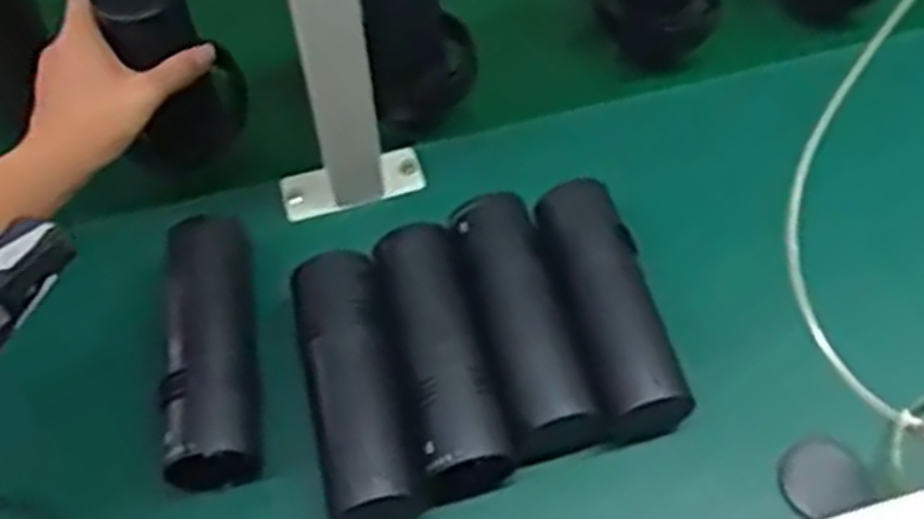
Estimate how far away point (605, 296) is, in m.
0.619
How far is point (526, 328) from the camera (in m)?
0.612
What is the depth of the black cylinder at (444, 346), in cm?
62.1
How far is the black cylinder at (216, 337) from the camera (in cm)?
62.8
